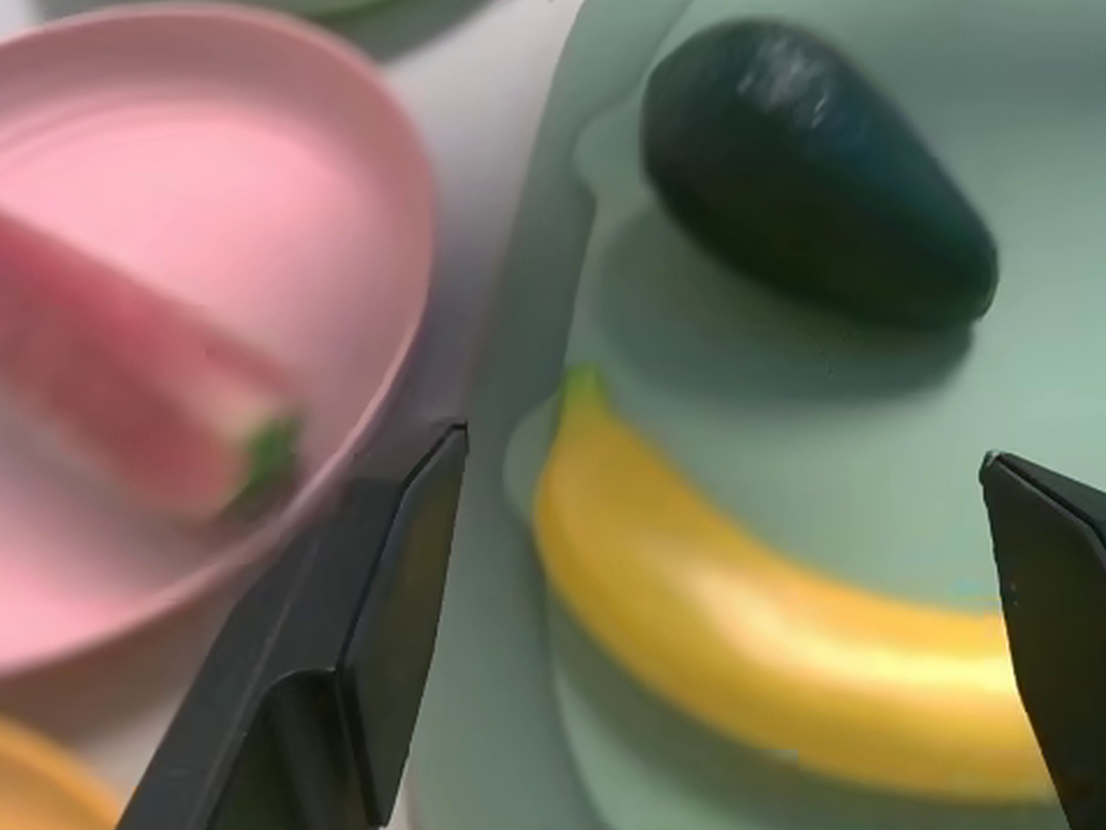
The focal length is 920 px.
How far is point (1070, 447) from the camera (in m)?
0.214
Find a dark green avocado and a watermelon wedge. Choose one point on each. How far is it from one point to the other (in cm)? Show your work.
Dark green avocado: at (776, 151), depth ≈ 20.2 cm
Watermelon wedge: at (149, 394), depth ≈ 19.8 cm
Offset in the image plane ≈ 14.8 cm
Depth offset = 20.2 - 19.8 = 0.4 cm
Distance = √(offset in the image plane² + depth offset²) = √(14.8² + 0.4²) = 14.8 cm
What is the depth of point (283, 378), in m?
0.240
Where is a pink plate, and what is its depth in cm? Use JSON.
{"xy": [216, 149], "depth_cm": 27.6}
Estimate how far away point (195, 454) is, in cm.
20.2
